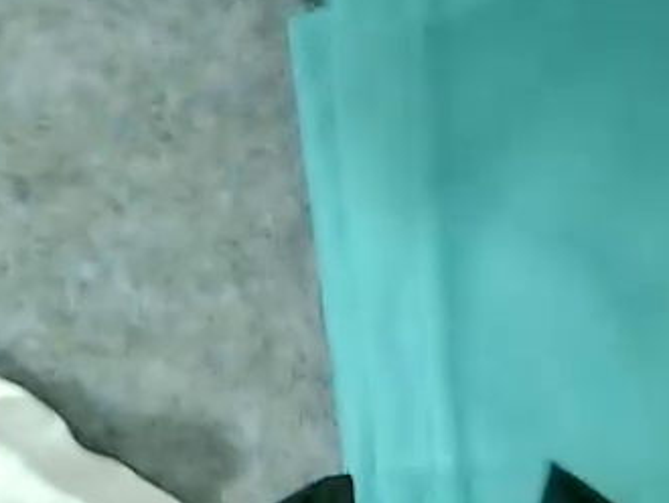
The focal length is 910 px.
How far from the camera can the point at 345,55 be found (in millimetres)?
167

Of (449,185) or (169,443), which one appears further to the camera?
(169,443)

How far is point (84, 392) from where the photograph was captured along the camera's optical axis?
190 millimetres

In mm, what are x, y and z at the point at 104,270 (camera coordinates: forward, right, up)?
(182, -44, -4)

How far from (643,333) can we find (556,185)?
3.5 cm

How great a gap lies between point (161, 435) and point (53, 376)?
2.4 centimetres

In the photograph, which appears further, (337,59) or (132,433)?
(132,433)

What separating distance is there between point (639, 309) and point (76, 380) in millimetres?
114

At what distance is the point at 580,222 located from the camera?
0.561ft

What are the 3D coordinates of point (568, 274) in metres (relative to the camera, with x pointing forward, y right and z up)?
(0.173, 0.045, -0.004)

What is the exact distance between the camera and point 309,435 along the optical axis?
0.191 metres

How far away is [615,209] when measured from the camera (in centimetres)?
17.1

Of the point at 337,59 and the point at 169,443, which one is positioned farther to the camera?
the point at 169,443

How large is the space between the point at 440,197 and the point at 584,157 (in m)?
0.028

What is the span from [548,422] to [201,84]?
93 mm

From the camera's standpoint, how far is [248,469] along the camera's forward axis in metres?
0.194

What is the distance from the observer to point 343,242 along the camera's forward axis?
0.176 metres

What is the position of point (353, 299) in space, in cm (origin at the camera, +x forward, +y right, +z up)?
(17.9, 0.4, -0.9)

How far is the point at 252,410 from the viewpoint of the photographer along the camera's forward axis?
19.0cm

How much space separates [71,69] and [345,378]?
0.076 m

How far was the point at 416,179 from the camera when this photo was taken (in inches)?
6.71
